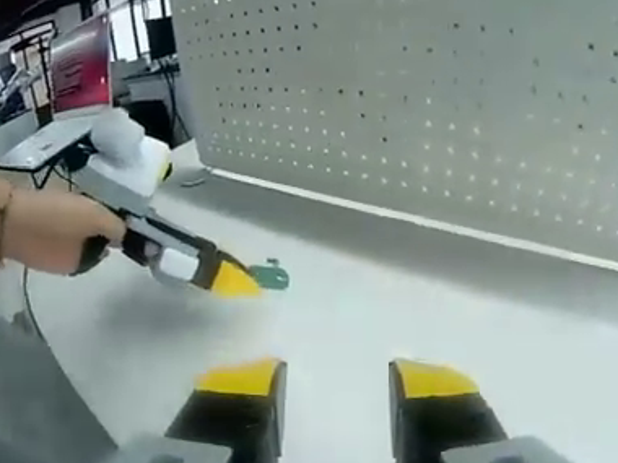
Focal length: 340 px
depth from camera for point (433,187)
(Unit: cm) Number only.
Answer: 36.1
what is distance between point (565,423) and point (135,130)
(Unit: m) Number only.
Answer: 0.392
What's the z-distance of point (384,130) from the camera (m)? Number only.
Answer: 0.356
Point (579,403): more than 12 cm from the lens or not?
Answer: Yes.
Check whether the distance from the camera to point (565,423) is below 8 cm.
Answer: No.
